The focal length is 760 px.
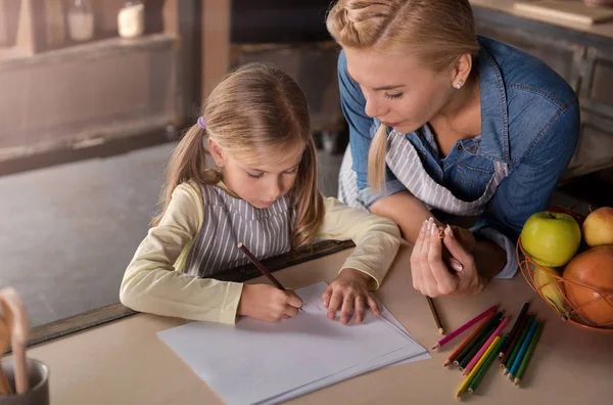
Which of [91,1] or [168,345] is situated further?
[91,1]

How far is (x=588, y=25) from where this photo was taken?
8.68ft

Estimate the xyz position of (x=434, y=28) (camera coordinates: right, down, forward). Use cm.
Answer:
(22, -30, 131)

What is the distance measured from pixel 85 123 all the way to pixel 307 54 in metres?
1.21

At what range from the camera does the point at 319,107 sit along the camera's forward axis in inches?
163

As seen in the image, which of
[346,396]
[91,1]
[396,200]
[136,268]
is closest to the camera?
[346,396]

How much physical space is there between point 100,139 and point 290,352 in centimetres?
297

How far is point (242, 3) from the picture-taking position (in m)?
3.91

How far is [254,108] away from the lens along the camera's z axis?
4.28ft

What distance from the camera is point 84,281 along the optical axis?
9.07 feet

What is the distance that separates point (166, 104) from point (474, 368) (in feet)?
10.6

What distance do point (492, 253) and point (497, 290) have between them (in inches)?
3.4

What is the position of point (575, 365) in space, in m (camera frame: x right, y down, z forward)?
(0.39, 0.24, 1.11)

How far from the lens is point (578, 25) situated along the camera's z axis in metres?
2.67

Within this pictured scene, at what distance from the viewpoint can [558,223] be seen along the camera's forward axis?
3.78 ft

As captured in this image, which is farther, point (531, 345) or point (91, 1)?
point (91, 1)

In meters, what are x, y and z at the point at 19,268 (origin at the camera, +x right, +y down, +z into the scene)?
(-1.06, 0.24, 2.82)

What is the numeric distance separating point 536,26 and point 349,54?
5.67ft

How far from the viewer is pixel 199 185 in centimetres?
140

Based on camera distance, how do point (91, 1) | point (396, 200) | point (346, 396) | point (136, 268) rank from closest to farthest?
1. point (346, 396)
2. point (136, 268)
3. point (396, 200)
4. point (91, 1)

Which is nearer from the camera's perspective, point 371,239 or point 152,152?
point 371,239

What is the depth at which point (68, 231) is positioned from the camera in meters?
3.04

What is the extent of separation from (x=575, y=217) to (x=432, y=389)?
420mm
